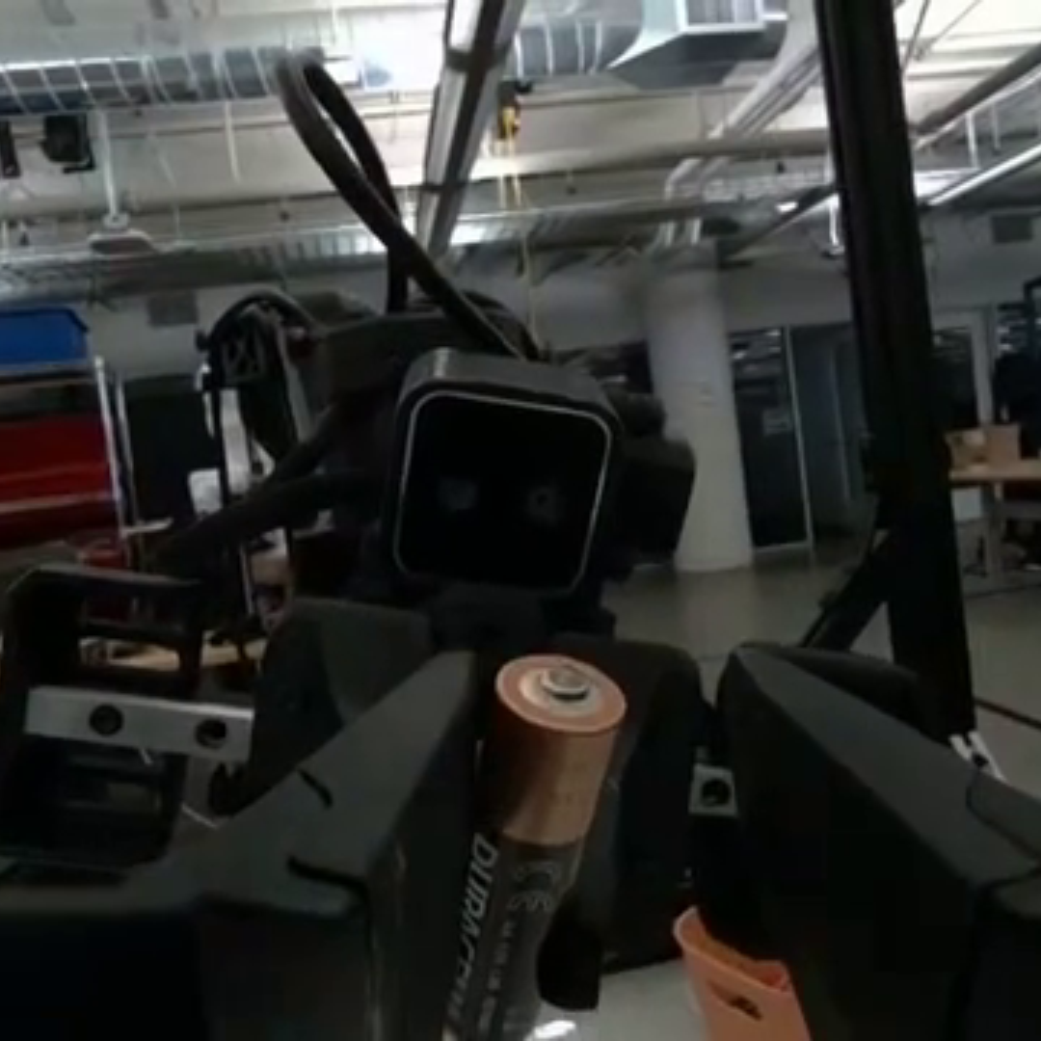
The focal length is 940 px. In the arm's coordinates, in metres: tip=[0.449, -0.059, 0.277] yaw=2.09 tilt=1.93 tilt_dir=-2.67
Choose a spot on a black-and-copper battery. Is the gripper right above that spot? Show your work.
Black-and-copper battery: at (556, 712)
Spot straight below the gripper: (596, 692)
Gap right in the image ≈ -0.006 m
Gap up in the image ≈ -0.012 m
Image right, in the arm's axes = (cos(yaw), sin(yaw)) = (cos(2.09), sin(2.09)) = (-0.496, 0.868)
Image up, in the arm's axes = (-sin(yaw), cos(yaw)) = (-0.868, -0.496)
Move = gap right · image right + gap up · image up = -0.006 · (-0.496, 0.868) + (-0.012) · (-0.868, -0.496) = (0.013, 0.001) m
New position = tip + move = (0.449, -0.059) + (0.013, 0.001) = (0.462, -0.058) m
Distance to move = √(0.013² + 0.001²) = 0.013 m
Lined up (within 0.02 m)? 0.013 < 0.02, so yes
